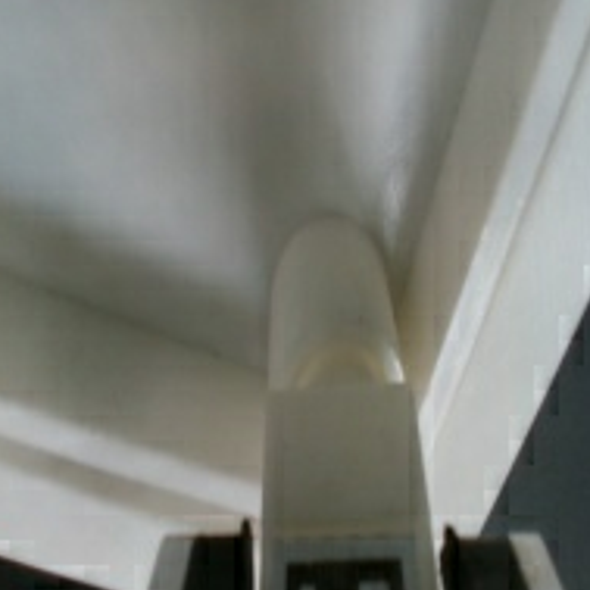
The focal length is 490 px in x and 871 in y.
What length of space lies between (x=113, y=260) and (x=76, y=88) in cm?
2.6

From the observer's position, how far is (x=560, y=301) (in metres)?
0.105

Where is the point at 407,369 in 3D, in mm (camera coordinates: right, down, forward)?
(29, 11, 125)

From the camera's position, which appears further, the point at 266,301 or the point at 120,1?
the point at 266,301

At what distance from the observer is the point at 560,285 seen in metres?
0.103

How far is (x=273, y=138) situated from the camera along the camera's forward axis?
4.68 inches

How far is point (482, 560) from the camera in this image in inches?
2.89

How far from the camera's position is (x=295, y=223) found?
0.414 feet

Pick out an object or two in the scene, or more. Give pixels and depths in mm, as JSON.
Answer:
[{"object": "leg", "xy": [341, 404], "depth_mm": 80}]

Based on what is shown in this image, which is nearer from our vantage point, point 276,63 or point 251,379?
point 276,63

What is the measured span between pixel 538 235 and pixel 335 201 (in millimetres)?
47

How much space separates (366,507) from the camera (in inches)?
2.86

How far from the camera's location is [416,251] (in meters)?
0.129

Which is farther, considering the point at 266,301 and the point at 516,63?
the point at 266,301

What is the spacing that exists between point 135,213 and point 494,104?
85mm

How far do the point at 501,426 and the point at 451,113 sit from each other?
44 mm

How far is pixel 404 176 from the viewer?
0.402 ft

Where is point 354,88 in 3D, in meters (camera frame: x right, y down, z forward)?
(0.014, -0.027, 0.115)
